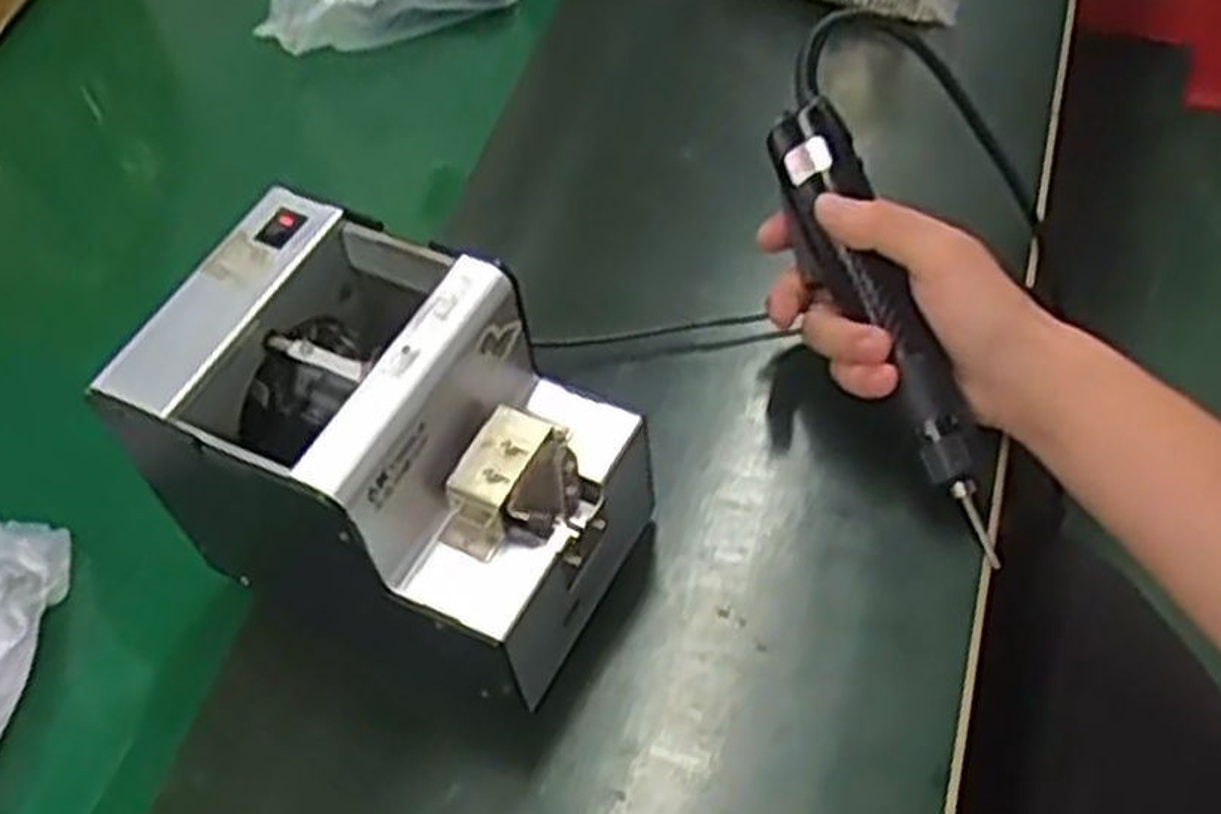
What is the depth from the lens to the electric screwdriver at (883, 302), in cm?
56.0
